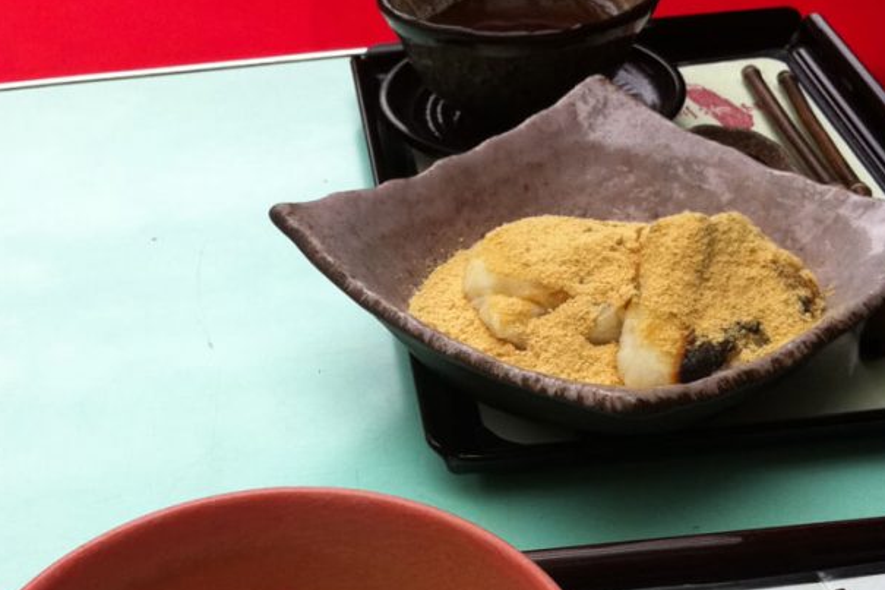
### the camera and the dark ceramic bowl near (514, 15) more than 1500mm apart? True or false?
False.

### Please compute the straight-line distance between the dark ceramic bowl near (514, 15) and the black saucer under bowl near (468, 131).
Just about 52mm.

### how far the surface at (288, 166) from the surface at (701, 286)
Estimated: 182mm.

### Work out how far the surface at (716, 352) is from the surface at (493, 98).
My estimate is 150mm.

